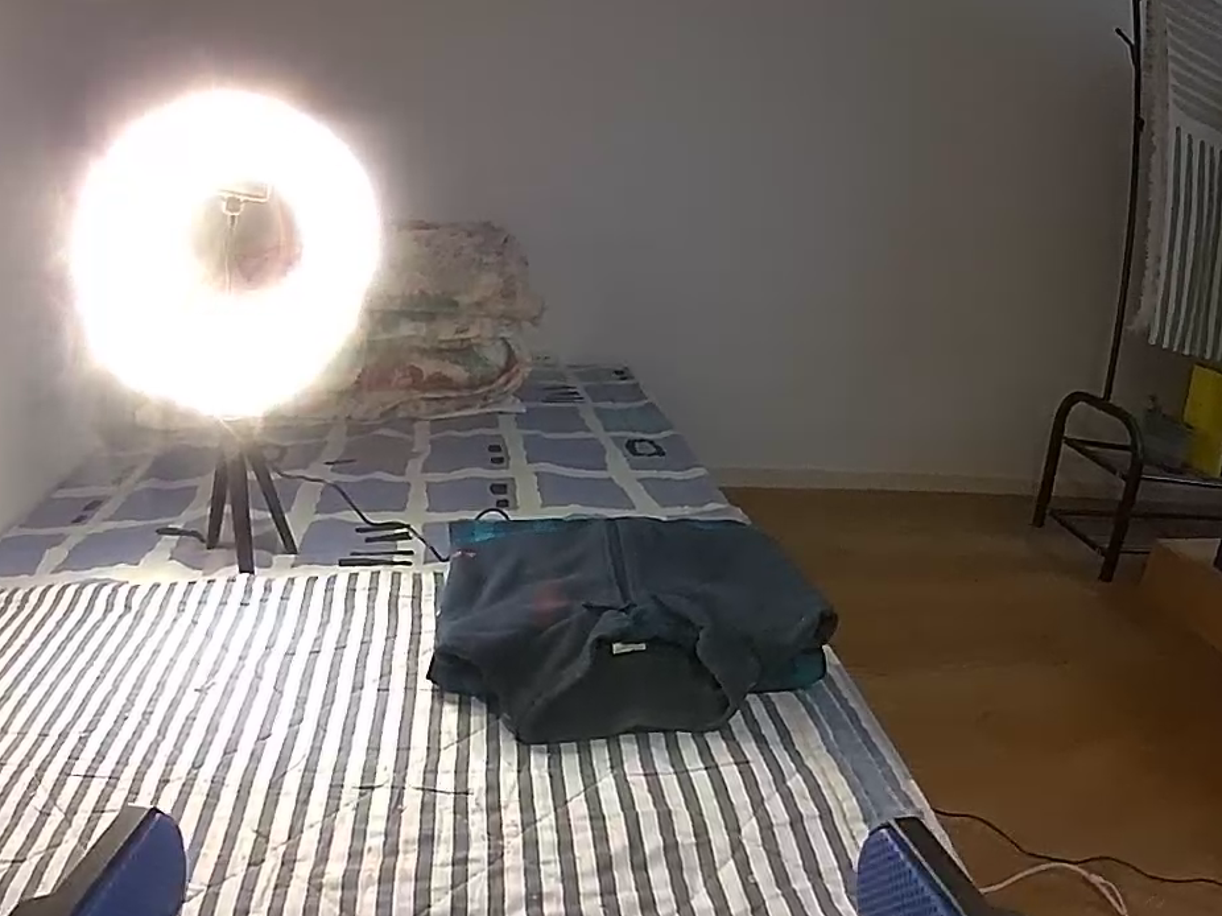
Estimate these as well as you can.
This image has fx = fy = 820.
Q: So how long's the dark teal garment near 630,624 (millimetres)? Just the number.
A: 328
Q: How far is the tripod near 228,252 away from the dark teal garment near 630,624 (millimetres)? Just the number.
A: 583
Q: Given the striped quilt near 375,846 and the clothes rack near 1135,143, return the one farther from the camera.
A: clothes rack
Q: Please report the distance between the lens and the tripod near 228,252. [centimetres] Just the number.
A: 80.3
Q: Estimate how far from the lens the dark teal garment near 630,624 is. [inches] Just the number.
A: 24.6
